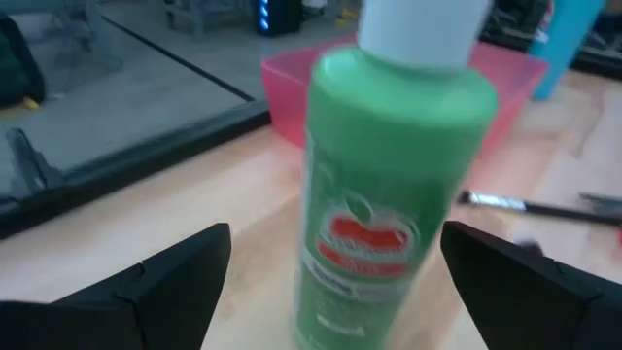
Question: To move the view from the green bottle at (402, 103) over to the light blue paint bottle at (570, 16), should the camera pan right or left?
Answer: right

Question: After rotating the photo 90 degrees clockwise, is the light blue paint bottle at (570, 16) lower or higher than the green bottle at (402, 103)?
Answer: lower

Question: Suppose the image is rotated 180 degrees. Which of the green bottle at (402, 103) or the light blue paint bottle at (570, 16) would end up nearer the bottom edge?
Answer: the light blue paint bottle

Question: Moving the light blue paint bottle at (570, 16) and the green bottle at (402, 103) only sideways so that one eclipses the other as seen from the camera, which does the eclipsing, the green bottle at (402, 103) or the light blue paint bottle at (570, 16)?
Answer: the green bottle

